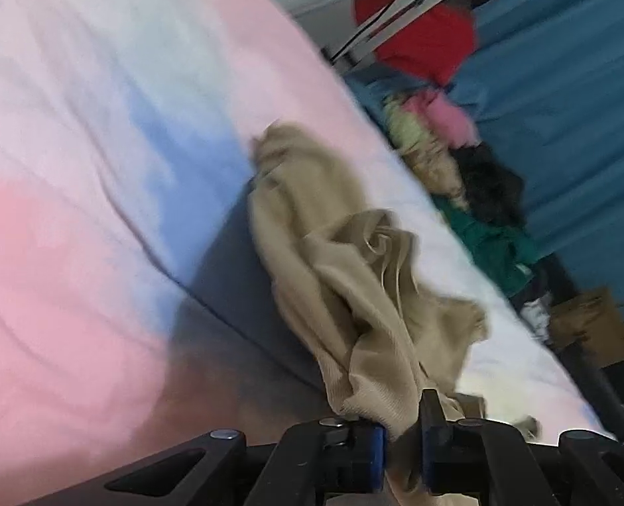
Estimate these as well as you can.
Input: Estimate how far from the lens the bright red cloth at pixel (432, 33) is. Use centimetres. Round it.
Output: 126 cm
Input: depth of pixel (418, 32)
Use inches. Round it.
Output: 50 in
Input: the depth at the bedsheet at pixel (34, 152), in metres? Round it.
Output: 0.25 m
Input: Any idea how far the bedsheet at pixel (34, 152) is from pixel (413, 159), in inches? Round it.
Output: 47 in
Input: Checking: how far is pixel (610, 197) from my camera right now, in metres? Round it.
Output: 1.67 m
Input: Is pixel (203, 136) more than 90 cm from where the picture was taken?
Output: No
